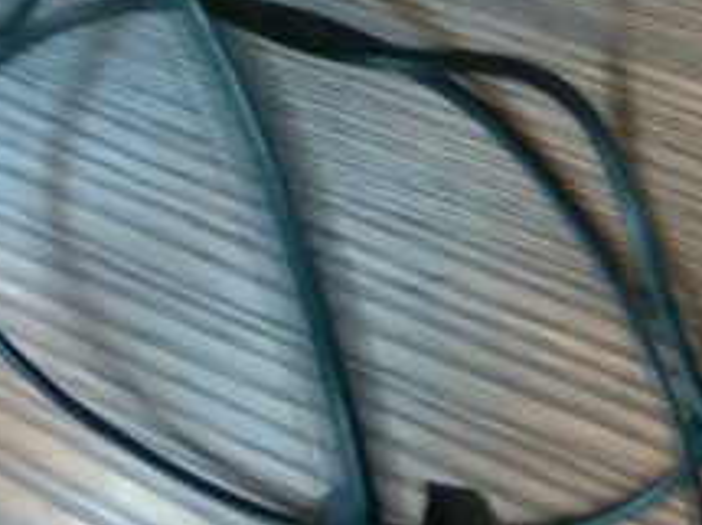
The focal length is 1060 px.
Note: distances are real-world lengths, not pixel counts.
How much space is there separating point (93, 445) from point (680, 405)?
146 mm

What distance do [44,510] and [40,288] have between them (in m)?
0.072

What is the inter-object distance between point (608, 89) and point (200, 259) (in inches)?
3.75

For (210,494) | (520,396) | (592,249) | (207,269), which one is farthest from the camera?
(210,494)

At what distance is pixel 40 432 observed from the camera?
27.4cm

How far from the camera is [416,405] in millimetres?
214

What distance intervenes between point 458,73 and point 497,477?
0.084 m

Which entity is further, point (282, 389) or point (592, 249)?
point (282, 389)

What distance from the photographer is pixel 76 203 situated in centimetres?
23.1

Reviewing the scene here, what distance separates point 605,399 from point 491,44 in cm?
6.9

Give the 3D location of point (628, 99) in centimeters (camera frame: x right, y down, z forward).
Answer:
(4.4, -2.6, 16.4)

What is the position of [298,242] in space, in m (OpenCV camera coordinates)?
(-0.010, -0.004, 0.208)

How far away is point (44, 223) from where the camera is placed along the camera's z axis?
0.238 metres

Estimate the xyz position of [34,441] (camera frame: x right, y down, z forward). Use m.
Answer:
(-0.079, 0.044, 0.277)

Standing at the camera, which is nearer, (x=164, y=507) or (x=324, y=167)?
(x=324, y=167)

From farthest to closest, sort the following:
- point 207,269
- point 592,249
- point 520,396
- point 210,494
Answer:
1. point 210,494
2. point 207,269
3. point 520,396
4. point 592,249

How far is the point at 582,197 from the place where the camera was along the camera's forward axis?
176mm

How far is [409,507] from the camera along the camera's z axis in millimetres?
227

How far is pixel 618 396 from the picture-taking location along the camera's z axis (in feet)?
0.628

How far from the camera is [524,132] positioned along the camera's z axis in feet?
0.575

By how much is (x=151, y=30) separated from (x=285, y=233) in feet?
0.153

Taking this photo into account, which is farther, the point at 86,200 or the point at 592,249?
the point at 86,200

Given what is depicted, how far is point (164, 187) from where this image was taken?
0.712ft
